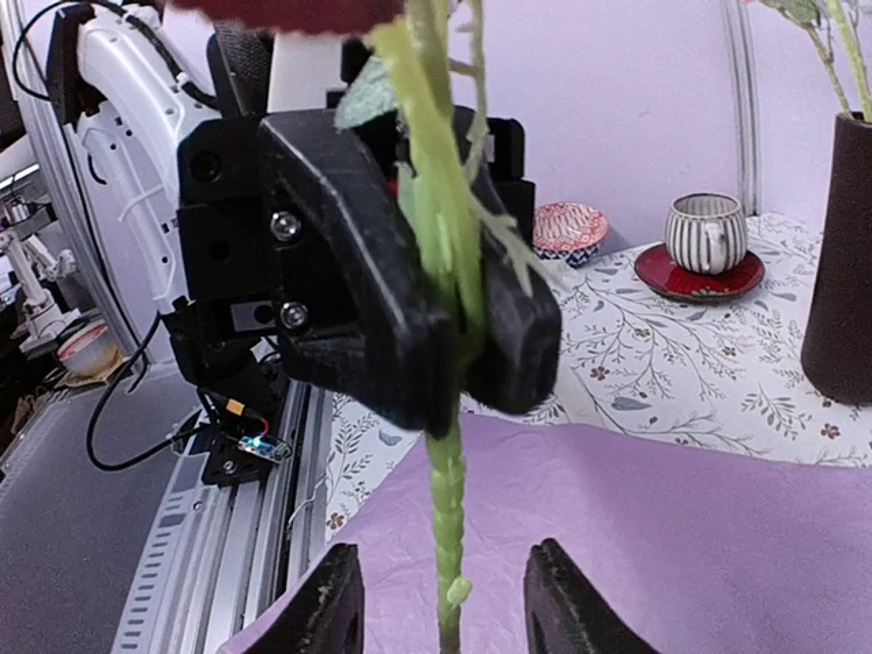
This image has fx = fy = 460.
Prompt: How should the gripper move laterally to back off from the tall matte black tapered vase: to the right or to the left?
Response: left

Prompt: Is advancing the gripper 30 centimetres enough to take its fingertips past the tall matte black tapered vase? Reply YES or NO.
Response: YES

